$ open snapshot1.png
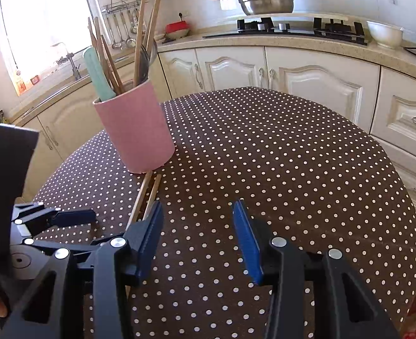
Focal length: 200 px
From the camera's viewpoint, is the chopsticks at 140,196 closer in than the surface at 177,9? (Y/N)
Y
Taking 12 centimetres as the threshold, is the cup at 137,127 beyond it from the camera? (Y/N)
Y
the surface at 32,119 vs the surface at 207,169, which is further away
the surface at 32,119
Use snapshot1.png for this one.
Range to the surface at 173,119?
35.8 centimetres
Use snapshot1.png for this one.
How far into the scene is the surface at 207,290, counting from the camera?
13.4 centimetres
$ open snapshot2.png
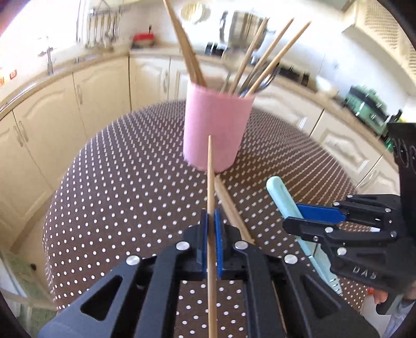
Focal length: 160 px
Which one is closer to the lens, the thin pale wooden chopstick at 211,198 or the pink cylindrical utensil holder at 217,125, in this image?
the thin pale wooden chopstick
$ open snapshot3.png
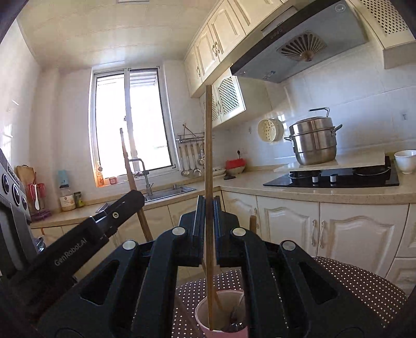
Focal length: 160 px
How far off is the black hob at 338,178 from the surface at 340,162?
7.6 centimetres
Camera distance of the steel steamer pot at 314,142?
70.7 centimetres
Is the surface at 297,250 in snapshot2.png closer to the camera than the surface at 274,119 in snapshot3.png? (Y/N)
Y
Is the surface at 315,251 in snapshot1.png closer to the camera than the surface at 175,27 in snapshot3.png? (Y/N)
Y
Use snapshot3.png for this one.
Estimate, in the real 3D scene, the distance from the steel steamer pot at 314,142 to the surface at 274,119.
67.5 centimetres
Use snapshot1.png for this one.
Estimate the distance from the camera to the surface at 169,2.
136.5 centimetres
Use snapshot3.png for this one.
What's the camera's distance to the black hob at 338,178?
59.0 centimetres
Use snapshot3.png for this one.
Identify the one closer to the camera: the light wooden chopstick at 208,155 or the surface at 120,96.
the light wooden chopstick at 208,155
